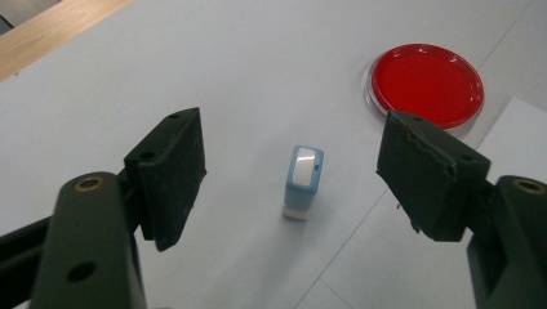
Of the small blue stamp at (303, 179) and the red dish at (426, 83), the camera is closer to the small blue stamp.
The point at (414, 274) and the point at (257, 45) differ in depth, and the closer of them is the point at (414, 274).
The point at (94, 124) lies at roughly 21.4 cm from the camera.
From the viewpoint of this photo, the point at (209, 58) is 23.6 cm away.
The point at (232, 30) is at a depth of 24.9 cm.
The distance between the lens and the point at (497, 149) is 18.8 cm.
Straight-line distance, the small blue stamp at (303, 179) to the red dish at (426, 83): 13.7 cm.
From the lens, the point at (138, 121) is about 21.3 cm away.
